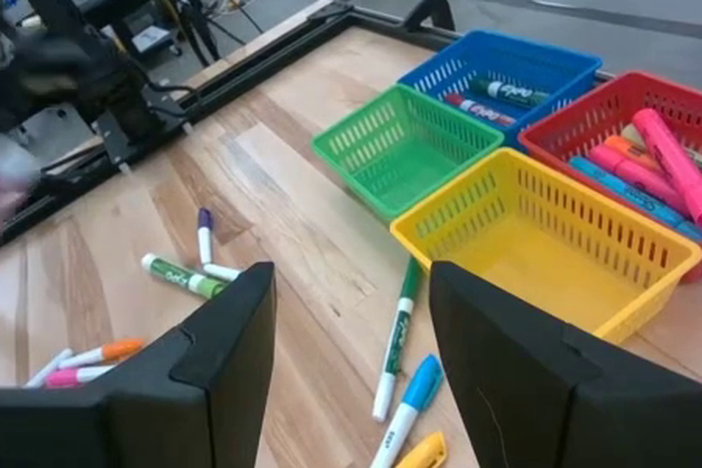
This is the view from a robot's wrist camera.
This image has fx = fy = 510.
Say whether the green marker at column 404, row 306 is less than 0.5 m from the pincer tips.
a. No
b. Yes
b
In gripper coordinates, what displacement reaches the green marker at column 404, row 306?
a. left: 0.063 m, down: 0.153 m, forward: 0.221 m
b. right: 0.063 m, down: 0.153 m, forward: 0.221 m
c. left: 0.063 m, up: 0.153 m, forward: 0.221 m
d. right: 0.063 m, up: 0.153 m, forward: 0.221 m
b
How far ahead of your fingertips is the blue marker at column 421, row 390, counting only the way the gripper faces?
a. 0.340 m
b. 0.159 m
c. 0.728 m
b
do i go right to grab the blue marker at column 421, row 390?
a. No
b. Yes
b
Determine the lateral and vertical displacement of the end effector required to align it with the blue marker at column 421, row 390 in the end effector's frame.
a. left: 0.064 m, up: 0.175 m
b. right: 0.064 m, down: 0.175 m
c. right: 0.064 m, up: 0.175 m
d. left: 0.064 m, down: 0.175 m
b
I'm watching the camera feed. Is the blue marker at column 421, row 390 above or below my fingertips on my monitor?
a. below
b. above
a
